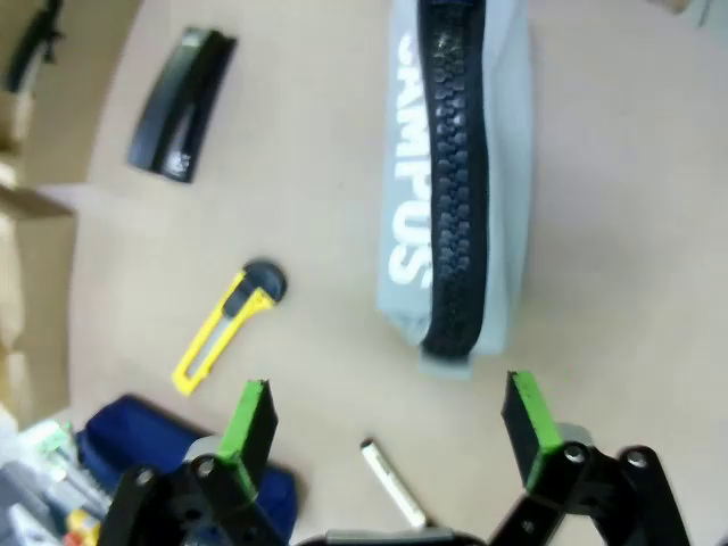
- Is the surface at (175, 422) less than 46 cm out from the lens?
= Yes
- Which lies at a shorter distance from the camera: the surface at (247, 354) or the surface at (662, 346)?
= surface at (662, 346)
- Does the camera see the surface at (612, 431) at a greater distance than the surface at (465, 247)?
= Yes
